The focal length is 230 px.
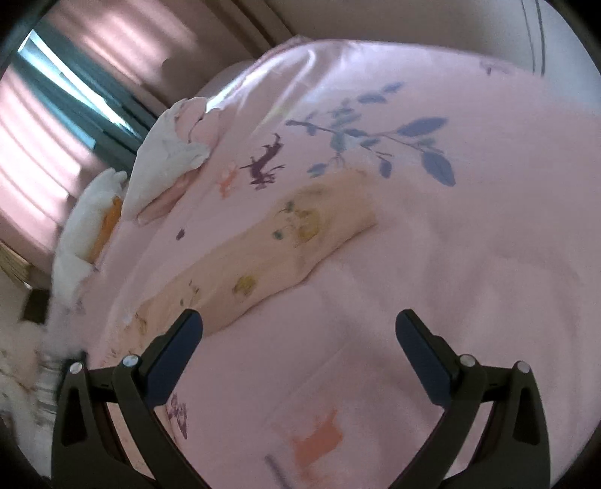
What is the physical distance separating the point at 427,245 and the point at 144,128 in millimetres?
1294

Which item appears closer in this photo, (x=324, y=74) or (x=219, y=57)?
(x=324, y=74)

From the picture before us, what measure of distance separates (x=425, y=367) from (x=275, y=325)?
0.368 feet

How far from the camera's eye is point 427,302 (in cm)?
11.2

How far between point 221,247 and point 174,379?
0.617 ft

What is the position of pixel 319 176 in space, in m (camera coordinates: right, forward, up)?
(0.017, 0.206, 0.065)

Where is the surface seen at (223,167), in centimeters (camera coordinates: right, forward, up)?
(-12.6, 34.6, 12.7)

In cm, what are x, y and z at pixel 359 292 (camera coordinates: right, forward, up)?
(3.5, 13.6, -2.8)

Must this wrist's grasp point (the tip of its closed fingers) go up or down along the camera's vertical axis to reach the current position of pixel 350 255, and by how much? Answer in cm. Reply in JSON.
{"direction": "up", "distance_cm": 3.1}

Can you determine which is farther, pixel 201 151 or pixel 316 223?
pixel 201 151

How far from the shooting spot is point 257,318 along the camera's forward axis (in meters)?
0.17

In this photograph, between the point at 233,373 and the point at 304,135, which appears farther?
the point at 304,135

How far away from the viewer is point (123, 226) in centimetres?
46.0

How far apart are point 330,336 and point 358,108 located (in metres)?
0.24

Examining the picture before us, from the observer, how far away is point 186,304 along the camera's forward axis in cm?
23.7

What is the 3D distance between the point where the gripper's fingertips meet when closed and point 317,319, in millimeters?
20

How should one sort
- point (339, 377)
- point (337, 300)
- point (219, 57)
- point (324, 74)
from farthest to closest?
1. point (219, 57)
2. point (324, 74)
3. point (337, 300)
4. point (339, 377)

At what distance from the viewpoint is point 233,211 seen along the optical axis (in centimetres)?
26.7

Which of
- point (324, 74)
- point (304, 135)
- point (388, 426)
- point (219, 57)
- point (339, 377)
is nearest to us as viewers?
point (388, 426)

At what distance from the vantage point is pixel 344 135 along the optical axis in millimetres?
214

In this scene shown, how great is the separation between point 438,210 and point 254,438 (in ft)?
0.66

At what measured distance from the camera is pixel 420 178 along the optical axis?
0.476ft

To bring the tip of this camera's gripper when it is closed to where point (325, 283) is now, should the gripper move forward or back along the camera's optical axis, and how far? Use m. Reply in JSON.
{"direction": "forward", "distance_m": 0.024}

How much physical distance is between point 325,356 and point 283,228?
0.11 meters

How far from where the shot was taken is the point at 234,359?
165 mm

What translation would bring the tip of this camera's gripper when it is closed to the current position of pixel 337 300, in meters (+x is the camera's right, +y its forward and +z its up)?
(0.022, 0.013, 0.002)

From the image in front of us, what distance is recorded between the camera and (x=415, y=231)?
0.13m
